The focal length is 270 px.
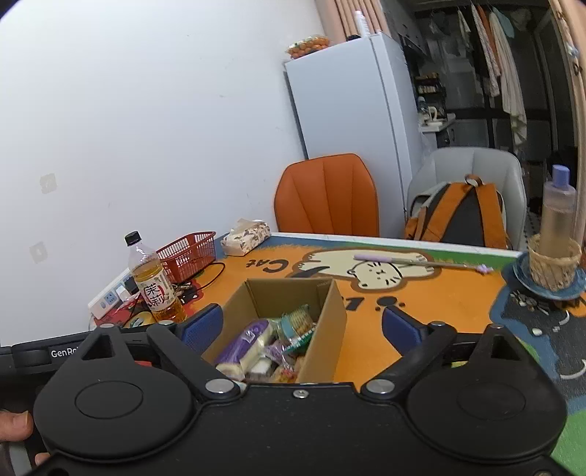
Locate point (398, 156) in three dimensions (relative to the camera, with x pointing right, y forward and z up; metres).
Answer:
(0.430, 1.107, 0.373)

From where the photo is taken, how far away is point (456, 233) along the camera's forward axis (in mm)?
722

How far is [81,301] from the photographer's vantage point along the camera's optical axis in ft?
2.017

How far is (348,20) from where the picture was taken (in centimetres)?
123.9

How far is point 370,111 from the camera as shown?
1.077 metres

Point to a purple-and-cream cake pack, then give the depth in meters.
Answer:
(245,344), 0.343 meters

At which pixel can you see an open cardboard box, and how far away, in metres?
(326, 311), 0.325 metres

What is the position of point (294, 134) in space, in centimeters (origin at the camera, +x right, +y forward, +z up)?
(-3.0, 131.6, 54.5)

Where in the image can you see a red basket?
[187, 253]

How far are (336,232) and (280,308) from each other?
876 mm

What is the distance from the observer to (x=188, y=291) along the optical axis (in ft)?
2.152

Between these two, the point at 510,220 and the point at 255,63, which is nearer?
the point at 510,220

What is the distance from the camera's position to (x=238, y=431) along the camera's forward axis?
4.3 centimetres

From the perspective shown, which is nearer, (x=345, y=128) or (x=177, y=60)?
(x=177, y=60)

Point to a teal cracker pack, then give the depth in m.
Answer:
(297, 322), 0.353 m

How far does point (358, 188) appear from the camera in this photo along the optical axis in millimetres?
1159

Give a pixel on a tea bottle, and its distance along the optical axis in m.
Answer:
(154,286), 0.449 m

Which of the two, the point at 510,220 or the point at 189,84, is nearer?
the point at 510,220

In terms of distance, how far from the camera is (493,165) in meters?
0.724

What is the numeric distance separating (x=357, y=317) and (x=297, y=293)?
0.380 ft

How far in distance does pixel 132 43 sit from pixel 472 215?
4.177 feet

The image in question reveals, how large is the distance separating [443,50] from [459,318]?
3.391m
